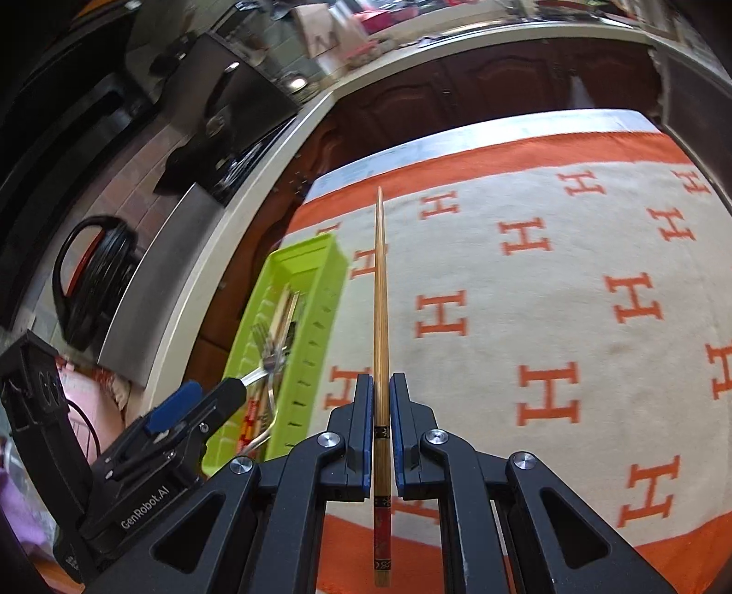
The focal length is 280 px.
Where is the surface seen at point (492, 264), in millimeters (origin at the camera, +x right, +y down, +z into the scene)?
(115, -31, 239)

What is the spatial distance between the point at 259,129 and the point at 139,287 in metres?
0.71

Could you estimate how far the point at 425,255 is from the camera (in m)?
0.29

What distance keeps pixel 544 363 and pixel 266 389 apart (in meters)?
0.28

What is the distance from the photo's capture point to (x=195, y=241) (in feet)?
1.39

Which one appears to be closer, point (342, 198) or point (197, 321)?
point (197, 321)

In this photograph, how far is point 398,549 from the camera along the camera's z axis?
0.15 m

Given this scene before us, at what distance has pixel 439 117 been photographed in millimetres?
747

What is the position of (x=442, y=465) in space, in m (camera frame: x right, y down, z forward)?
(0.021, 0.048, 0.068)

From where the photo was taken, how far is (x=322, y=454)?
0.07 meters

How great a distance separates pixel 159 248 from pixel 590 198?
582 mm

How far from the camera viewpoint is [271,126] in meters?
0.78

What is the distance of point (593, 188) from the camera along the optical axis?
213mm

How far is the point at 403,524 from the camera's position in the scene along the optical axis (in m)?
0.16

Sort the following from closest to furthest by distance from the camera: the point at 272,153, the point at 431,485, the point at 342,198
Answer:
the point at 431,485 → the point at 342,198 → the point at 272,153

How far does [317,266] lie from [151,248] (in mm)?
281

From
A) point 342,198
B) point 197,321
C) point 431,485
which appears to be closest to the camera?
point 431,485

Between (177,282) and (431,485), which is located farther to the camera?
(177,282)

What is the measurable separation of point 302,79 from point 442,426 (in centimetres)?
113.9

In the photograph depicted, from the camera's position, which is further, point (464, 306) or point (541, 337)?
point (464, 306)

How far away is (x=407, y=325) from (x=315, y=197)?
1.205 feet

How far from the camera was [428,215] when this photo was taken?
317 millimetres

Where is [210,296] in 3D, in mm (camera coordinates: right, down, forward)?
(-237, -4, 386)
